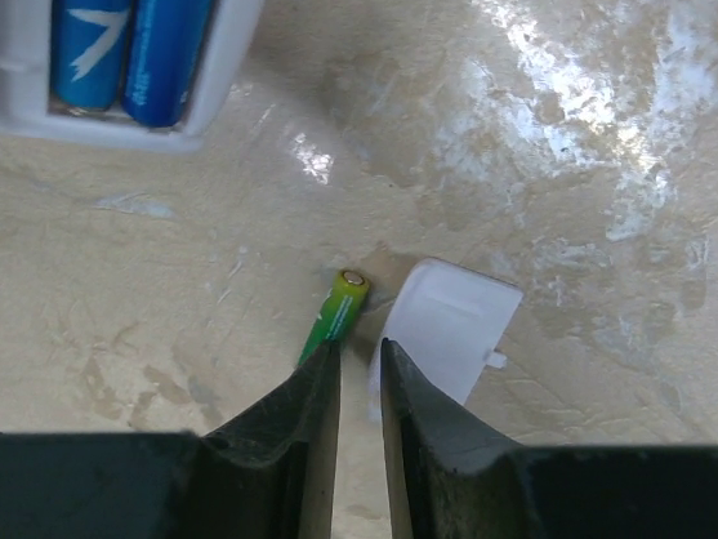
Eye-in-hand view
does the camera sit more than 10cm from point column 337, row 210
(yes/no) Yes.
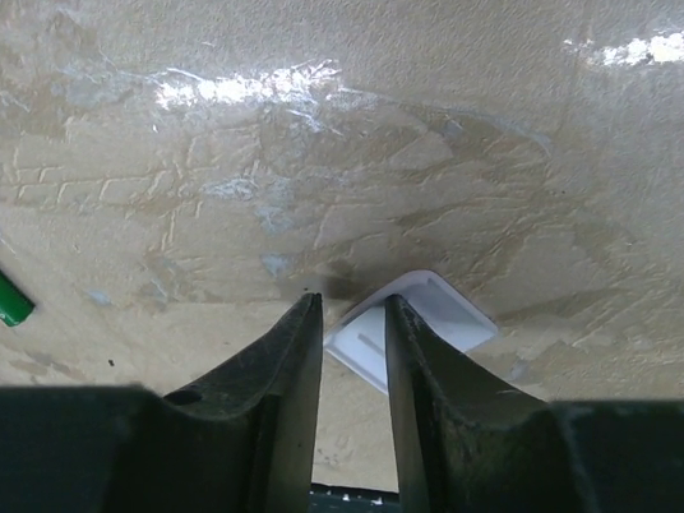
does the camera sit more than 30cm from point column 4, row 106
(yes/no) No.
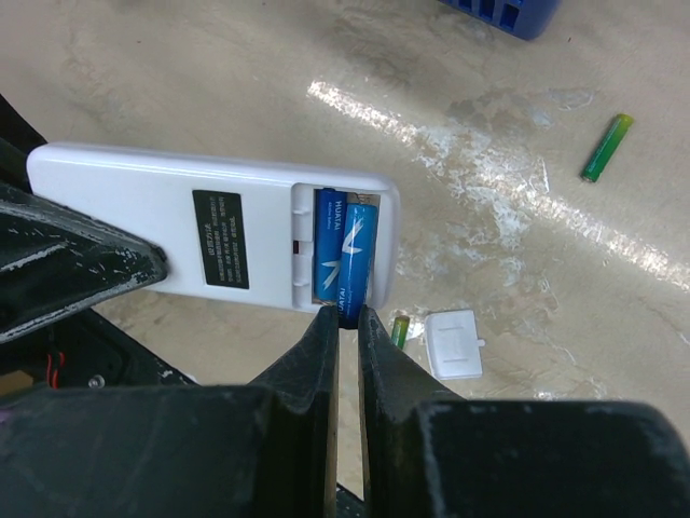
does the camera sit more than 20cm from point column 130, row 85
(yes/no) Yes.
